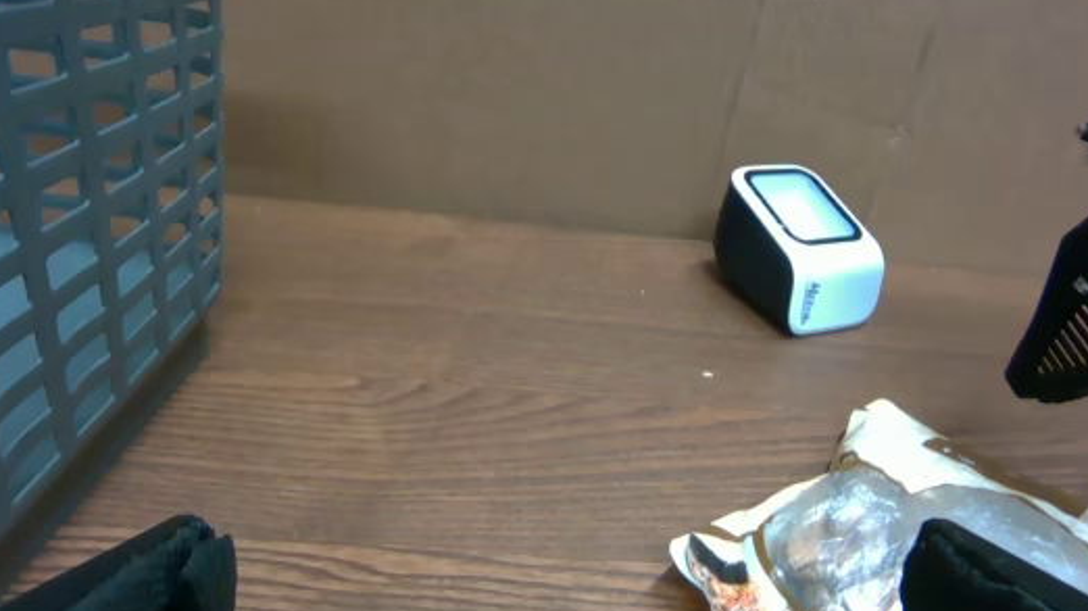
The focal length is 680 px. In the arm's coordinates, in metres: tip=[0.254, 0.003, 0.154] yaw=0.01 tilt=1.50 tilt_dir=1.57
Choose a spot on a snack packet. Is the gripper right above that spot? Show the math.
Snack packet: pixel (797, 561)
Going straight down, the gripper lands: below the picture
Gap right in the picture ≈ 0.124 m
Gap up in the picture ≈ 0.129 m
Picture right, in the arm's axes = (cos(yaw), sin(yaw)) = (cos(0.01), sin(0.01)) = (1.000, 0.010)
Picture up, in the arm's axes = (-sin(yaw), cos(yaw)) = (-0.010, 1.000)
Move = gap right × picture right + gap up × picture up = 0.124 × (1.000, 0.010) + 0.129 × (-0.010, 1.000) = (0.123, 0.130) m
New position = tip + move = (0.254, 0.003) + (0.123, 0.130) = (0.377, 0.133) m
Length of the move = √(0.123² + 0.130²) = 0.179 m
Lined up (within 0.02 m)? 0.179 ≥ 0.02, so no
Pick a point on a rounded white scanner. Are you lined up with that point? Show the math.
Rounded white scanner: pixel (797, 251)
Going straight down, the gripper lands: below the picture
Gap right in the picture ≈ 0.188 m
Gap up in the picture ≈ 0.367 m
Picture right, in the arm's axes = (cos(yaw), sin(yaw)) = (cos(0.01), sin(0.01)) = (1.000, 0.010)
Picture up, in the arm's axes = (-sin(yaw), cos(yaw)) = (-0.010, 1.000)
Move = gap right × picture right + gap up × picture up = 0.188 × (1.000, 0.010) + 0.367 × (-0.010, 1.000) = (0.184, 0.369) m
New position = tip + move = (0.254, 0.003) + (0.184, 0.369) = (0.438, 0.372) m
Length of the move = √(0.184² + 0.369²) = 0.412 m
Lined up (within 0.02 m)? 0.412 ≥ 0.02, so no
